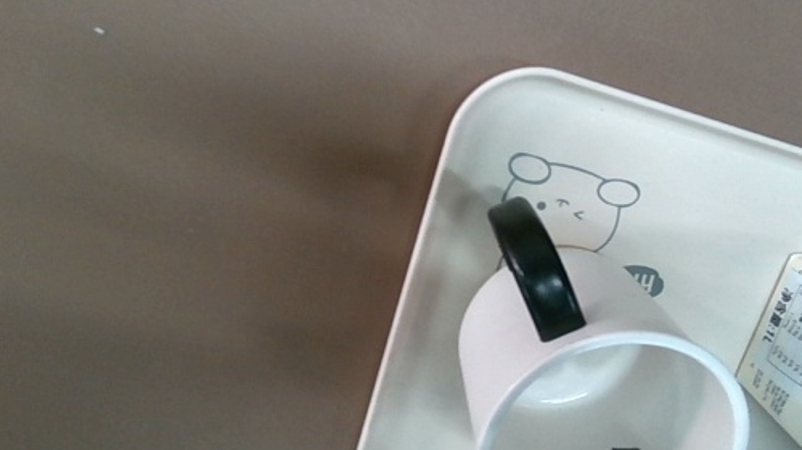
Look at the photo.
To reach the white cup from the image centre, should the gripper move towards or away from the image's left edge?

away from

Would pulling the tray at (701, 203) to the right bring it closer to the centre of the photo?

no

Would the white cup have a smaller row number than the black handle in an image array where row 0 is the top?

no

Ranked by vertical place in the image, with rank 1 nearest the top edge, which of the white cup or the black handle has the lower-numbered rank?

the black handle

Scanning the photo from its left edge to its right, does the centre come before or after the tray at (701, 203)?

before

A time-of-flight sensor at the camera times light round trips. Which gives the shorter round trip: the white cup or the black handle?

the black handle

